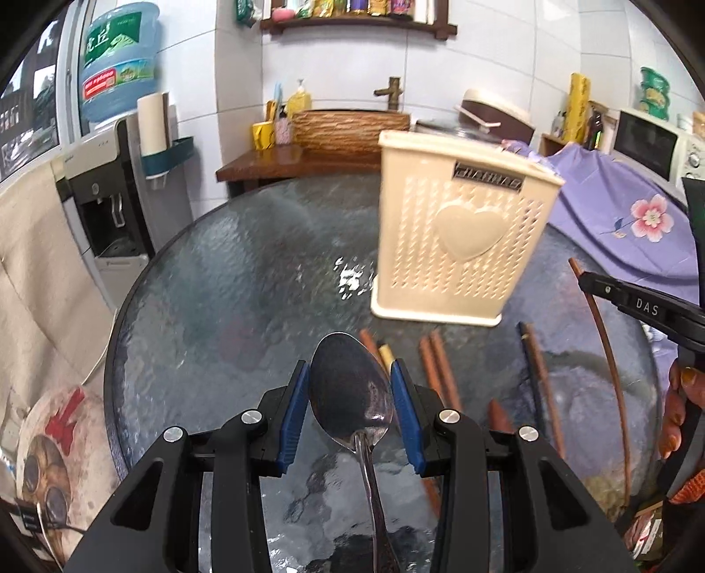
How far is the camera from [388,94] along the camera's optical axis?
0.809 metres

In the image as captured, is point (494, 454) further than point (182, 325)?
No

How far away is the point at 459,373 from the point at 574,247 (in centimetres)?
44.0

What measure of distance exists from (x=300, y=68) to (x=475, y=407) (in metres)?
1.221

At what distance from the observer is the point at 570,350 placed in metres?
0.219

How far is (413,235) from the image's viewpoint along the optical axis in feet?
0.629

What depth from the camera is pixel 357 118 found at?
604 mm

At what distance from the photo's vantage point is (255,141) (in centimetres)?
85.6

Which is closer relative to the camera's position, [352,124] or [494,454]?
[494,454]

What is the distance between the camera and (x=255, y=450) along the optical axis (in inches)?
2.52

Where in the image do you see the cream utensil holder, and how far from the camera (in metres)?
(458, 233), 0.183 metres

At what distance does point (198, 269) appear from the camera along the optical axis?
30.4 centimetres

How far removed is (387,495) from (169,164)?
0.801 meters

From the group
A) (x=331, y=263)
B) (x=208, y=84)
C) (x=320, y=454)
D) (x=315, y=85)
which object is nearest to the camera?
(x=320, y=454)

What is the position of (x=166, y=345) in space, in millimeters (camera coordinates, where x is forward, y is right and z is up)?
(214, -180, -47)

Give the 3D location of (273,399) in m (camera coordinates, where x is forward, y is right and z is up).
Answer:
(0.087, -0.028, -0.036)

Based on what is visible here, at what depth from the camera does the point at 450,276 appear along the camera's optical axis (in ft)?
0.702

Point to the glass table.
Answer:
(229,300)

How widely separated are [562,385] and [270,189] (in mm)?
578

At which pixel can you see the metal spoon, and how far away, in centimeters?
(350, 389), 11.1 centimeters
